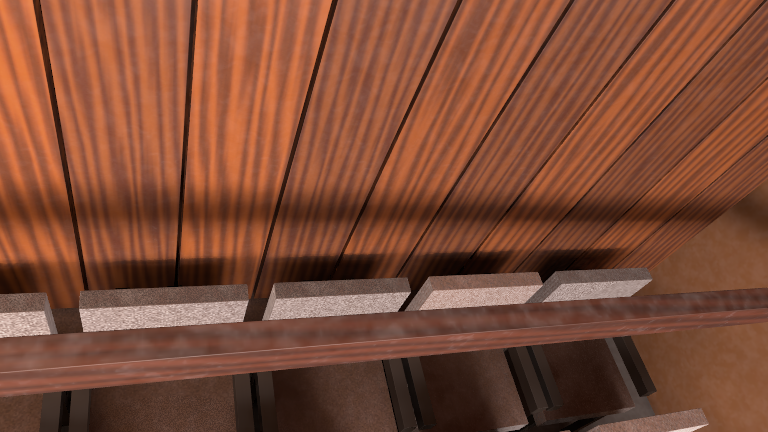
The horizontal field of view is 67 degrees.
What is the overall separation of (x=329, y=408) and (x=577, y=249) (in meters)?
1.283

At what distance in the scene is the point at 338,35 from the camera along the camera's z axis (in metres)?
1.340

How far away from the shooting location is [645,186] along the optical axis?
2.243 metres

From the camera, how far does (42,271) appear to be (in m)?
1.842

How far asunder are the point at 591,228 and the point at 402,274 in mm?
821

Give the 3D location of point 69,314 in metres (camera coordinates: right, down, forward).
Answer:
(-1.111, 0.348, 2.042)

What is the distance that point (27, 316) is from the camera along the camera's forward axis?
1.629m

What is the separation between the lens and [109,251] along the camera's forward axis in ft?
6.013

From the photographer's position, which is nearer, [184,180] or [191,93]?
[191,93]

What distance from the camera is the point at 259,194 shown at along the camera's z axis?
1761mm

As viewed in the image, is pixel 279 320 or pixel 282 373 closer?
pixel 279 320

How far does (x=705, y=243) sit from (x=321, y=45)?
240.9 centimetres

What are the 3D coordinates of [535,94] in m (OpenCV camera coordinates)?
(0.435, -0.349, 1.660)

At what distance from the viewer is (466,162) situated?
1.858 metres

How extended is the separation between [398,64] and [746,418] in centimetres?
248.2

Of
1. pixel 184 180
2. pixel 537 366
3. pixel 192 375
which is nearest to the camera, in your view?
pixel 192 375

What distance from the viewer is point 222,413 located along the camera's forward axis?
2.004 meters

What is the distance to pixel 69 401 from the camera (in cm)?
236.0

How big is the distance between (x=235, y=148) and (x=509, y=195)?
100.0cm

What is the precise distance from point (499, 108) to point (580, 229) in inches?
38.03

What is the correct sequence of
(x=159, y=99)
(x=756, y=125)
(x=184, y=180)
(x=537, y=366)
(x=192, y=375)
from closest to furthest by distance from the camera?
(x=192, y=375), (x=159, y=99), (x=184, y=180), (x=756, y=125), (x=537, y=366)

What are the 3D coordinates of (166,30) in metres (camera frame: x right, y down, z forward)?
(-0.464, -0.395, 1.232)

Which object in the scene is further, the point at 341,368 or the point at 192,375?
the point at 341,368
